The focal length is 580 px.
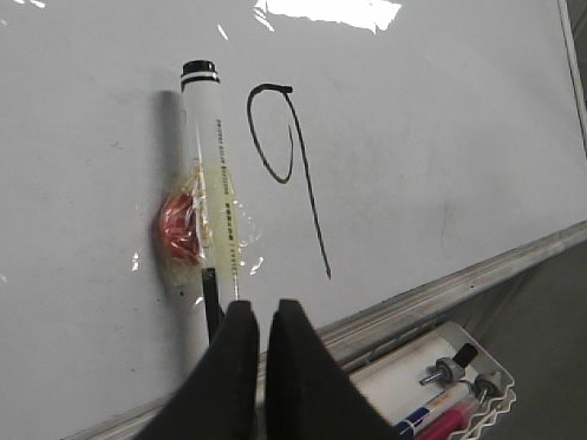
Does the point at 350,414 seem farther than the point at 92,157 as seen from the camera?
No

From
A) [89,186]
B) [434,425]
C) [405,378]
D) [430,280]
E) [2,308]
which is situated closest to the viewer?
[2,308]

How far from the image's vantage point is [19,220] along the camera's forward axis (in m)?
0.192

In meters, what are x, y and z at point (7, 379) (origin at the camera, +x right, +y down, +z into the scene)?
(-0.091, 0.051, 0.188)

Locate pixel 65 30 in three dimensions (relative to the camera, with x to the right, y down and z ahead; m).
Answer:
(-0.084, -0.070, 0.208)

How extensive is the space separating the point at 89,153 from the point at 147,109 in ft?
0.107

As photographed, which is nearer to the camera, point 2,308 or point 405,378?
point 2,308

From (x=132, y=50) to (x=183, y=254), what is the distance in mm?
85

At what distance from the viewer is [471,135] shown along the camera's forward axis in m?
0.455

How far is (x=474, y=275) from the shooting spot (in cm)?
42.6

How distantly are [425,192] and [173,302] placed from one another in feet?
0.704

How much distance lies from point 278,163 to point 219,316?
9.5 centimetres

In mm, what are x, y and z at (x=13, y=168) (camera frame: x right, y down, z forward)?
(-94, -17, 192)

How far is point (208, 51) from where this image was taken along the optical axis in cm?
25.8

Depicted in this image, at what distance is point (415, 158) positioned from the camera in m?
0.386

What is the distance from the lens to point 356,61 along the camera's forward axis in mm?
345

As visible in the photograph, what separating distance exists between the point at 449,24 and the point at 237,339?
0.410 meters

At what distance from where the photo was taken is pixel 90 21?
0.216 metres

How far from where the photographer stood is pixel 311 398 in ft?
0.266

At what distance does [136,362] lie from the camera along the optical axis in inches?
8.68

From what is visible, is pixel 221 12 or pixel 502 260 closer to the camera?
pixel 221 12

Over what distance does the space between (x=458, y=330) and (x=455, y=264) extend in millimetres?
267

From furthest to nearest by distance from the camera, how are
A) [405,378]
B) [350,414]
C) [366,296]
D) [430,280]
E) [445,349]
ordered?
[445,349], [405,378], [430,280], [366,296], [350,414]
